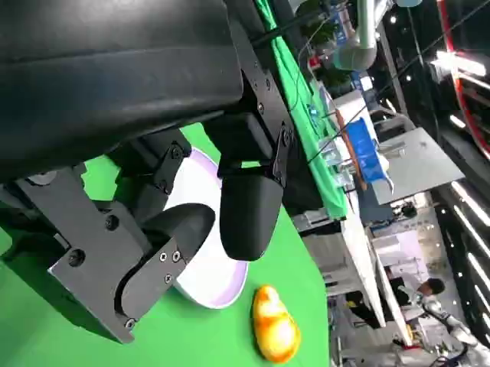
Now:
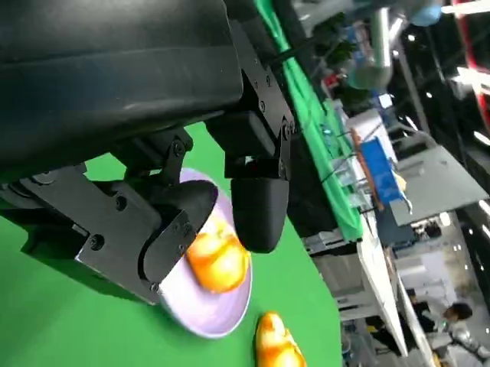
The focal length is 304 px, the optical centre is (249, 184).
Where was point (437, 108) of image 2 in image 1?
[416, 92]
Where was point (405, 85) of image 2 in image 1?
[386, 68]
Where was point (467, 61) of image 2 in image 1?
[445, 44]
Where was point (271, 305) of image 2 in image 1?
[266, 279]
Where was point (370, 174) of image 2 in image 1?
[354, 155]
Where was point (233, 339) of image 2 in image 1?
[232, 309]
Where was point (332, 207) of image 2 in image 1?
[318, 187]
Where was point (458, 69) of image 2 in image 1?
[437, 52]
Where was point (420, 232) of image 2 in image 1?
[397, 212]
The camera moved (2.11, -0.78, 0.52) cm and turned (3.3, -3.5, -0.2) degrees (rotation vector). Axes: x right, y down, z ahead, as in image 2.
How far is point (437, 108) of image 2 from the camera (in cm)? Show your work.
Match in image 1: (416, 92)
Lens distortion: small
Corrected for the turn = (416, 92) rotated by (-3.3, 3.5, 0.2) degrees = (438, 108)
Disparity in x = 438 − 437 = 1 px, too small to triangulate
Depth ≈ 515.2 cm
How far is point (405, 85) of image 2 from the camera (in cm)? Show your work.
Match in image 1: (386, 68)
Lens distortion: small
Corrected for the turn = (386, 68) rotated by (-3.3, 3.5, 0.2) degrees = (406, 85)
Disparity in x = 406 − 405 = 1 px, too small to triangulate
Depth ≈ 501.9 cm
